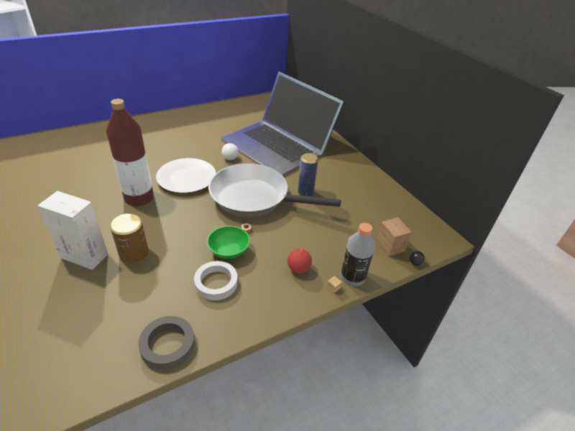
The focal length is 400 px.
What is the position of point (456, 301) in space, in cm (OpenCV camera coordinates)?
(77.6, 39.5, 185.9)

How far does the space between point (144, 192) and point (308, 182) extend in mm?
488

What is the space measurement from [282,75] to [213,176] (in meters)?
0.541

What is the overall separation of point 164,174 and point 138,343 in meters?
0.621

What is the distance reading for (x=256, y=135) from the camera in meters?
1.528

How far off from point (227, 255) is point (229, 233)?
10.1cm

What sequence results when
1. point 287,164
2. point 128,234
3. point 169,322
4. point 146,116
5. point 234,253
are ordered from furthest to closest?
point 146,116 → point 287,164 → point 234,253 → point 128,234 → point 169,322

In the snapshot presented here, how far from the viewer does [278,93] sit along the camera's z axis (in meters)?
1.558

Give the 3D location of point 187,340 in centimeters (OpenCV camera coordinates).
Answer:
(-21.0, 26.5, 85.2)

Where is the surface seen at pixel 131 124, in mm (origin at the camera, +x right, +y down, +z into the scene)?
(-409, -238, 1056)

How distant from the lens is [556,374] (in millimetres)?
1613

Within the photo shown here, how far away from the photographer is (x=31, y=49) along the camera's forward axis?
4.314ft

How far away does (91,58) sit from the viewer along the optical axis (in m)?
1.417

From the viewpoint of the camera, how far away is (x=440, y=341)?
169.3cm

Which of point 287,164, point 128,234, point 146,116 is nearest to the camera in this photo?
point 128,234

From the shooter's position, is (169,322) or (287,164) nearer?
(169,322)

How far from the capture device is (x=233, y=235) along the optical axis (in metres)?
1.111

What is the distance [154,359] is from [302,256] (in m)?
0.410

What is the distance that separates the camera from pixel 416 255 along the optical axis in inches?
42.04

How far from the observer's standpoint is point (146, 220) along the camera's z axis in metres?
1.158

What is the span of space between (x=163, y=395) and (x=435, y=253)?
3.493 feet

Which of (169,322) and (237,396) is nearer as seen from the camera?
(169,322)
